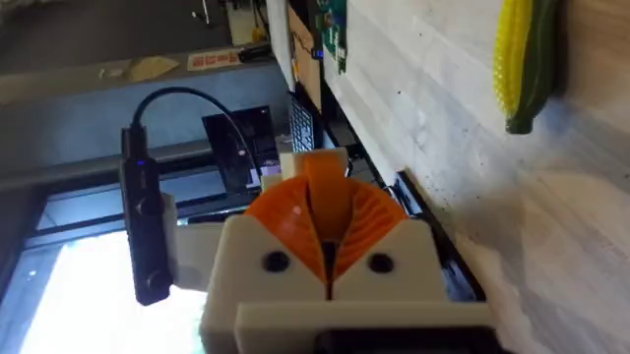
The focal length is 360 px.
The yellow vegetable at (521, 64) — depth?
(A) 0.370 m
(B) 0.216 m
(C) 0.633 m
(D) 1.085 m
B
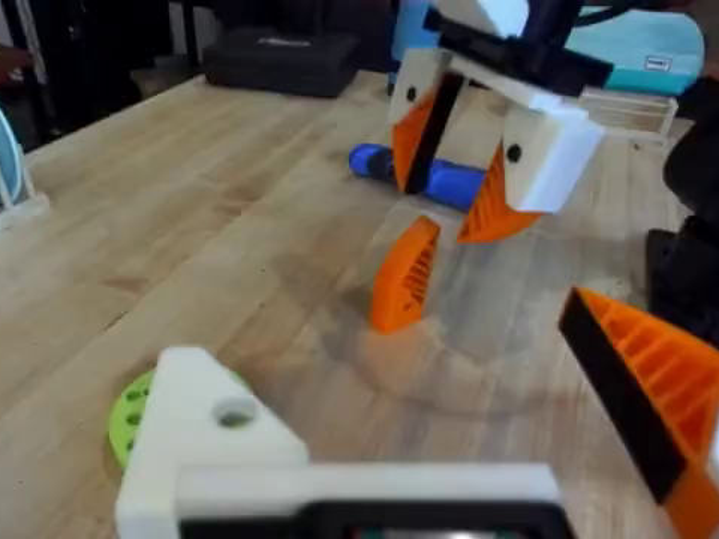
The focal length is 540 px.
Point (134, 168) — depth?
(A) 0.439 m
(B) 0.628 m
B
